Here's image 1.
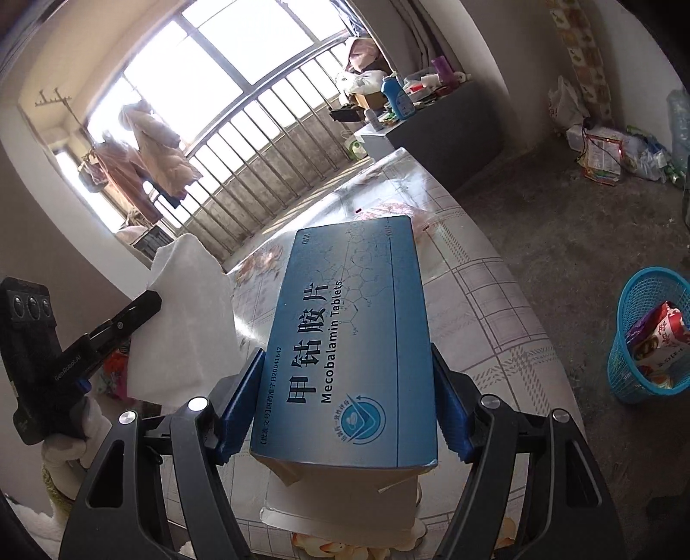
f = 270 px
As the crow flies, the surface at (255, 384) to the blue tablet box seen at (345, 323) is 0.044 meters.
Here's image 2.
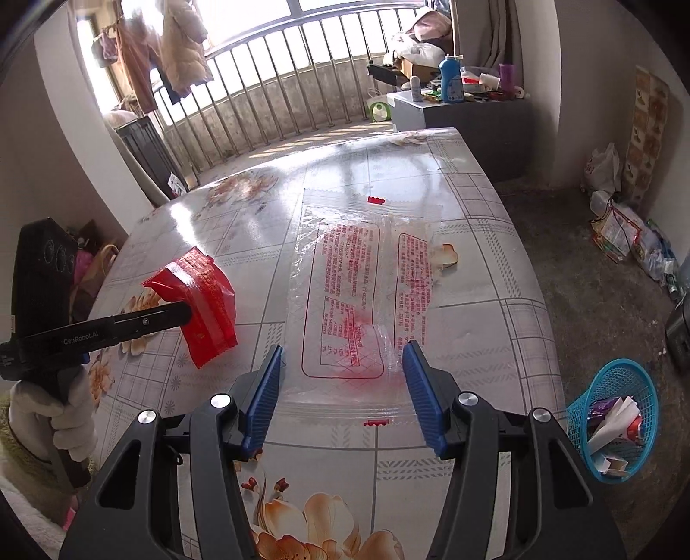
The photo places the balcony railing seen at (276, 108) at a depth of 1.857 meters.
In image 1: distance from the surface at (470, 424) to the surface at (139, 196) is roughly 2.206 meters
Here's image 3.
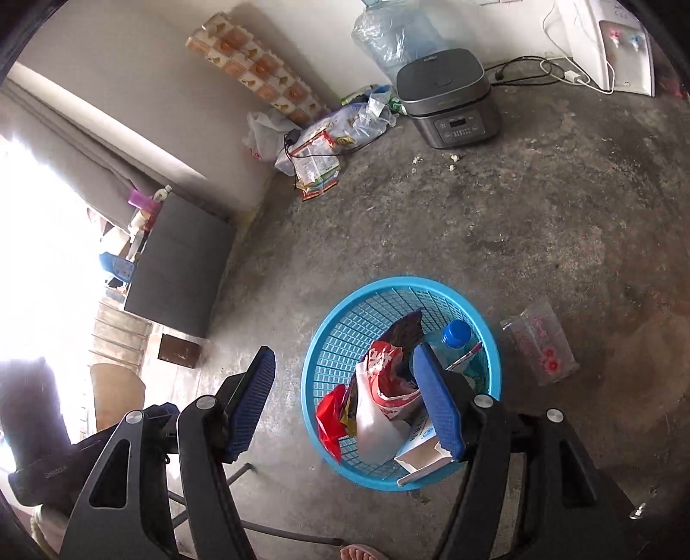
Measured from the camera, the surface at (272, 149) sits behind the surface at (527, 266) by 0.660 meters.
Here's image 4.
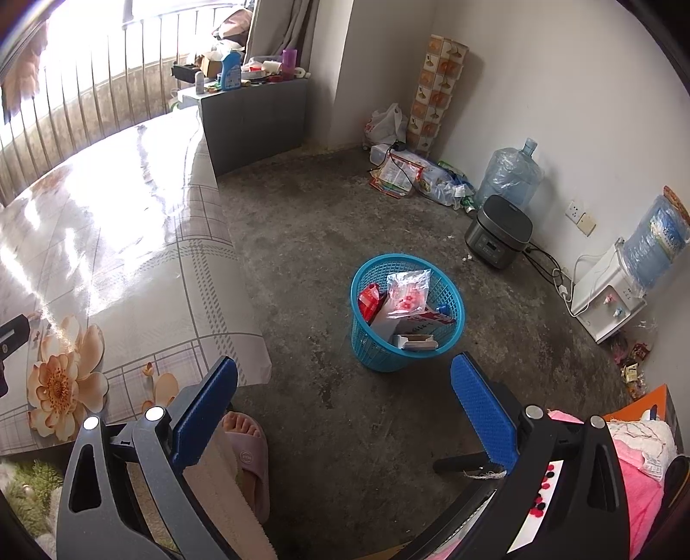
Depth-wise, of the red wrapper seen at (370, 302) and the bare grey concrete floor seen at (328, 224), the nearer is the red wrapper.
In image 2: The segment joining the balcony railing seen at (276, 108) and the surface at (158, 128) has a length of 1.173 meters.
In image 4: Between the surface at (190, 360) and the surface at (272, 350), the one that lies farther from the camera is the surface at (272, 350).
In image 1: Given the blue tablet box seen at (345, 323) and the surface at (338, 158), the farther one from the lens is the surface at (338, 158).
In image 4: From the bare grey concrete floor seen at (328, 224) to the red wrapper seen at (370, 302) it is 0.543 meters.
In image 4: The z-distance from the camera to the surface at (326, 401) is 0.596 meters.
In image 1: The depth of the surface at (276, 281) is 0.451 meters.
